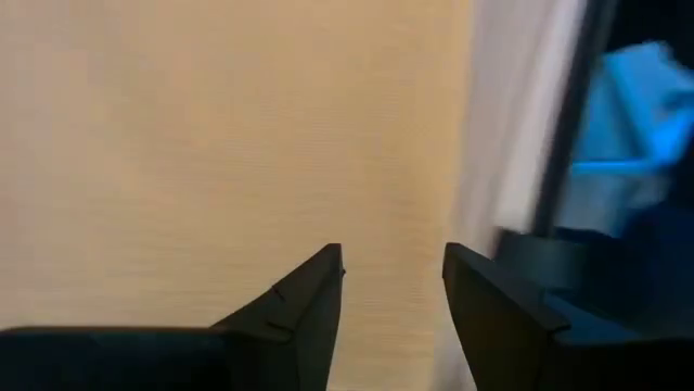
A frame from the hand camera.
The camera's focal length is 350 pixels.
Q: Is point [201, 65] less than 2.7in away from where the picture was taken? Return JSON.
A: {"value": false}
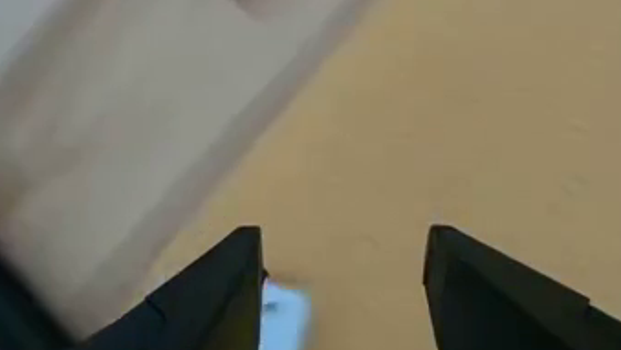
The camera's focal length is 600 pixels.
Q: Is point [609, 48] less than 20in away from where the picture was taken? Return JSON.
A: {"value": true}
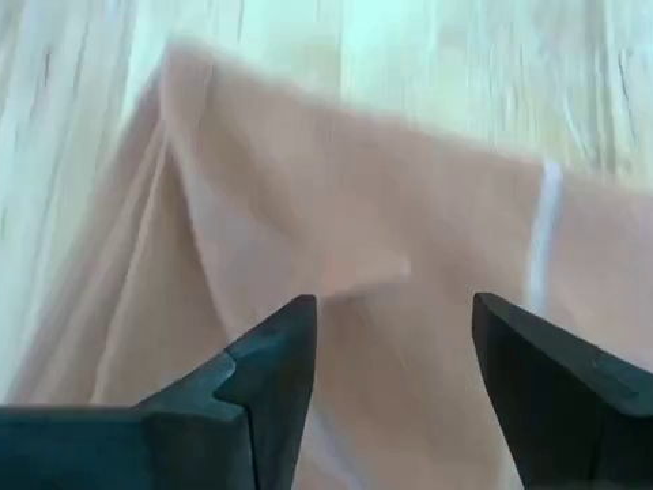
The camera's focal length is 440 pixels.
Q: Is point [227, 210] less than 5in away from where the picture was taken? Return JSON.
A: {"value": false}
